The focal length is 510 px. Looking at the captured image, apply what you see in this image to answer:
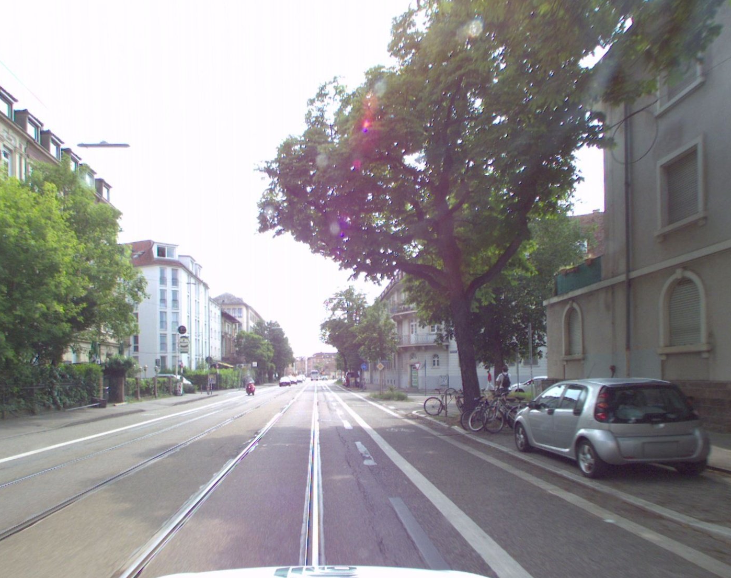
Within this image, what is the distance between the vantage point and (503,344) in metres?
32.7

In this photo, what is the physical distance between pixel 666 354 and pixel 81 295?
759 inches

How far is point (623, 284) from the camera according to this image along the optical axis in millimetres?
15941

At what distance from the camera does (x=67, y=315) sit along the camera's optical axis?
19.6m

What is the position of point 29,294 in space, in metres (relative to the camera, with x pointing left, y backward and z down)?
(11.99, -16.98, 0.14)

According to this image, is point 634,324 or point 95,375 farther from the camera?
point 95,375

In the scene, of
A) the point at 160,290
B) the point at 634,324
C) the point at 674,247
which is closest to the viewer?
the point at 674,247

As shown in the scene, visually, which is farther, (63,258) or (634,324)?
(63,258)

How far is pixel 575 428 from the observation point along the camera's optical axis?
27.0 ft

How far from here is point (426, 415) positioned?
1818 cm

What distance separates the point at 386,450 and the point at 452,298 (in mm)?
7095

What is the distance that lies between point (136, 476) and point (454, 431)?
925 centimetres

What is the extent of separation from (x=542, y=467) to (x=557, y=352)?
38.4 feet

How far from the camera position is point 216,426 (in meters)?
15.1

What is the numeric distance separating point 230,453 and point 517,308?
25089 millimetres

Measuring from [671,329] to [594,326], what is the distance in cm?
344

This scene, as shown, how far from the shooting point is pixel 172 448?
33.5 feet

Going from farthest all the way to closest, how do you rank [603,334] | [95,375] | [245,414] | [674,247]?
1. [95,375]
2. [245,414]
3. [603,334]
4. [674,247]

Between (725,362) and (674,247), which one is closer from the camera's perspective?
(725,362)

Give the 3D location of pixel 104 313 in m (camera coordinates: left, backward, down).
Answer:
(11.66, -21.47, 1.01)

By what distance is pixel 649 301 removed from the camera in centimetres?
1474

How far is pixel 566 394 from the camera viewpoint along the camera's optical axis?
898cm

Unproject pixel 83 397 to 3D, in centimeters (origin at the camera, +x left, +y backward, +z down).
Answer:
(1351, -2236, 502)
